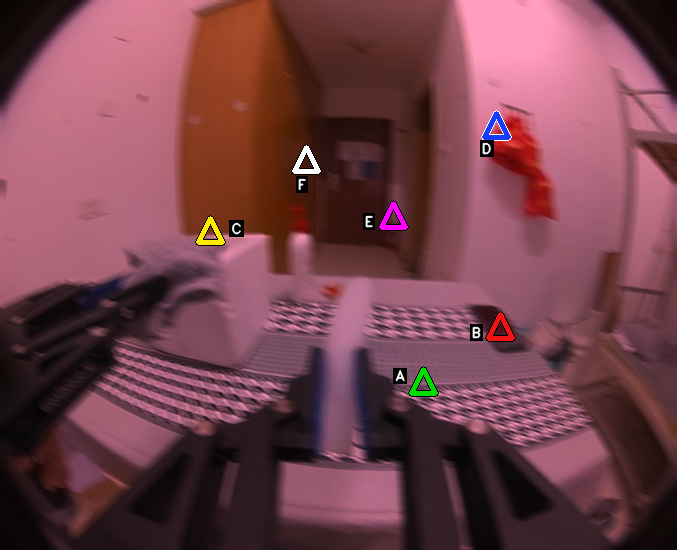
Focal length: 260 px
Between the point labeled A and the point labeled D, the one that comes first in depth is the point labeled A.
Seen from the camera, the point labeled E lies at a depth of 3.85 metres.
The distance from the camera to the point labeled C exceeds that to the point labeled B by 1.13 metres.
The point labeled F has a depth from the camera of 2.74 metres.
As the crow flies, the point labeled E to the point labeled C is 2.94 metres.
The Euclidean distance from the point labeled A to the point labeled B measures 0.23 metres.
